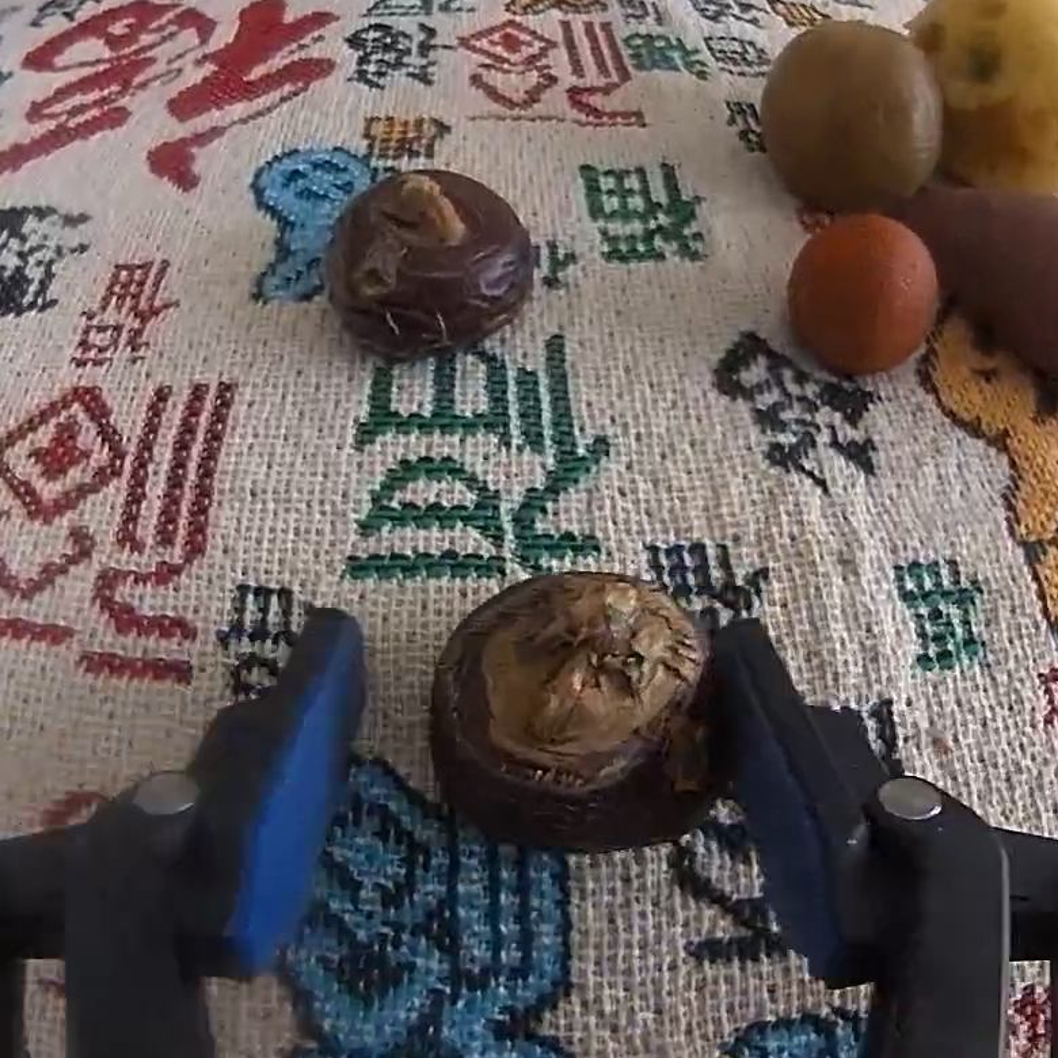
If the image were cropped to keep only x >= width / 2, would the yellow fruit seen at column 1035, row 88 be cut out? No.
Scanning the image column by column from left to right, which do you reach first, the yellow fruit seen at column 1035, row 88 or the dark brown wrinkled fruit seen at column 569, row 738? The dark brown wrinkled fruit.
